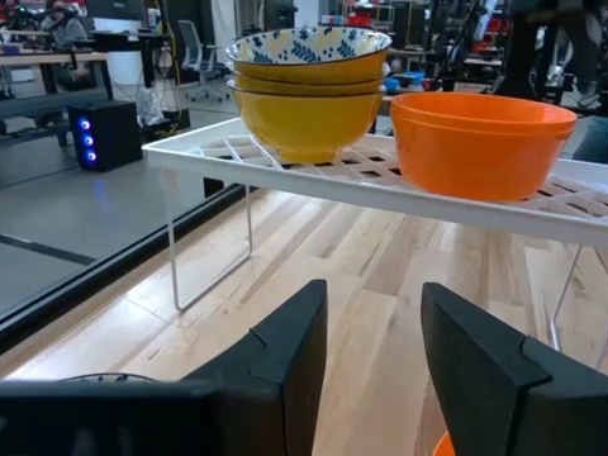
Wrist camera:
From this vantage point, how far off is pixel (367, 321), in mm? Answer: That's 376 millimeters.
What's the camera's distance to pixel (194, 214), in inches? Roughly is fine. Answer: Depth: 22 inches.
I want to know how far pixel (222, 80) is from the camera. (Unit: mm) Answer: Somewhere near 4528 millimeters.
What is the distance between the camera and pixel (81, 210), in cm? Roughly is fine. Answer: I'd say 271 centimeters.
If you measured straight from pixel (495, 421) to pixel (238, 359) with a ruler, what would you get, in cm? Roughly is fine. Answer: roughly 4 centimeters
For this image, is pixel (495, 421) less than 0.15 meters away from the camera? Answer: Yes.
